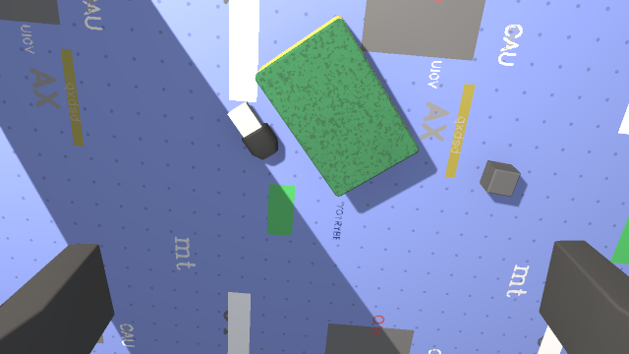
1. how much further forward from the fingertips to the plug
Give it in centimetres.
about 17.8 centimeters
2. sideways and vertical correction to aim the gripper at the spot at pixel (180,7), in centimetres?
left by 8.1 centimeters, then up by 5.4 centimeters
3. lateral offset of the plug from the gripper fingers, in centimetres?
left by 4.1 centimeters
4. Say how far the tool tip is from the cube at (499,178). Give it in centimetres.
about 20.8 centimeters
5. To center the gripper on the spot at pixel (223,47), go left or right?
left
